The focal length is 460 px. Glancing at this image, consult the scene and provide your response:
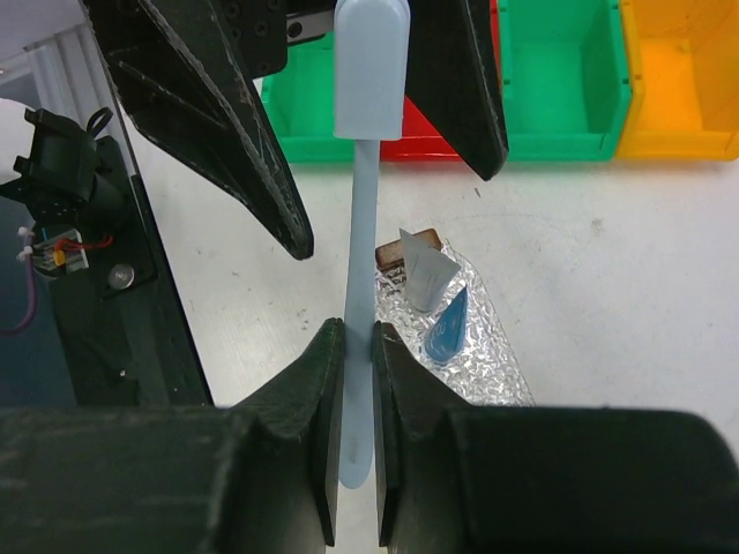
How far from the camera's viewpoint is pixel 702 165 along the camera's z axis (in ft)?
1.587

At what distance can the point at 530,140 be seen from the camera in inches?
18.12

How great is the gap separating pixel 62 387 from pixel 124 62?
46.9 centimetres

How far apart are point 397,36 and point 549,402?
16.29 inches

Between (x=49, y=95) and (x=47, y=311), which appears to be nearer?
(x=47, y=311)

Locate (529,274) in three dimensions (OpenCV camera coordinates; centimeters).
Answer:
(16.8, -0.1, 46.9)

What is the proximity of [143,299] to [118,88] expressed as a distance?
0.408 meters

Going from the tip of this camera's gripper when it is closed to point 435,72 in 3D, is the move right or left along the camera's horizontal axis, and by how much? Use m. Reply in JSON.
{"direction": "right", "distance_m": 0.026}

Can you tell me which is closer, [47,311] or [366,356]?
[366,356]

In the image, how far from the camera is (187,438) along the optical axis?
0.032 metres

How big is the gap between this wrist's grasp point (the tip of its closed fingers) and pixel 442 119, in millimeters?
79

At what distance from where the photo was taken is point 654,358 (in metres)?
0.436

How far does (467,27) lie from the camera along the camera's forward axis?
0.435ft

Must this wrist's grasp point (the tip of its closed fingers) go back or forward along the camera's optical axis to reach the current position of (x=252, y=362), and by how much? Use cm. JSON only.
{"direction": "forward", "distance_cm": 32.1}

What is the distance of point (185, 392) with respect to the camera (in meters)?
0.467

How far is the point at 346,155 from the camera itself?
492 millimetres

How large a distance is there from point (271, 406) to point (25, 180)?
42.9 cm

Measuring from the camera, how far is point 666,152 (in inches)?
17.86

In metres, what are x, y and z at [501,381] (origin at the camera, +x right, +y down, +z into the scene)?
(0.131, 0.103, 0.442)

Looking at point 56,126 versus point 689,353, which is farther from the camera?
point 689,353

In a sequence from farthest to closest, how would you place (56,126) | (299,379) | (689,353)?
1. (689,353)
2. (56,126)
3. (299,379)

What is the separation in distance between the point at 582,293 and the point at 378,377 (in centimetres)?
42.2

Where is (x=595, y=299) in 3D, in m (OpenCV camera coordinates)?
(0.230, 0.024, 0.456)

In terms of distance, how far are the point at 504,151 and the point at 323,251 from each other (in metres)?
0.365

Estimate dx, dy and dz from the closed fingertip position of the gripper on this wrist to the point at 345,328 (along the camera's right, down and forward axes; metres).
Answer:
(-0.004, -0.003, -0.010)

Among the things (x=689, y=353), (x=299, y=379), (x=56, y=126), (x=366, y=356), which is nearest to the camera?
(x=299, y=379)

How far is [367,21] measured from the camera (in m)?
0.096
